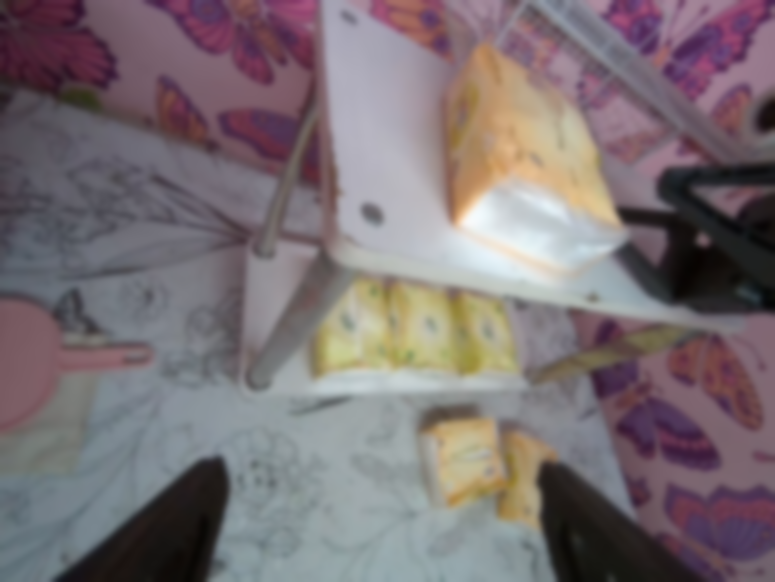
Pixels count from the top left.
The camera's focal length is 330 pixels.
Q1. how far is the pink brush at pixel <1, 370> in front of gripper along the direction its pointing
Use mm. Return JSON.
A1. {"answer_mm": 184}

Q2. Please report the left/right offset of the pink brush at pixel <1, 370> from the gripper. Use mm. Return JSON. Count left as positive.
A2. {"left_mm": 359}

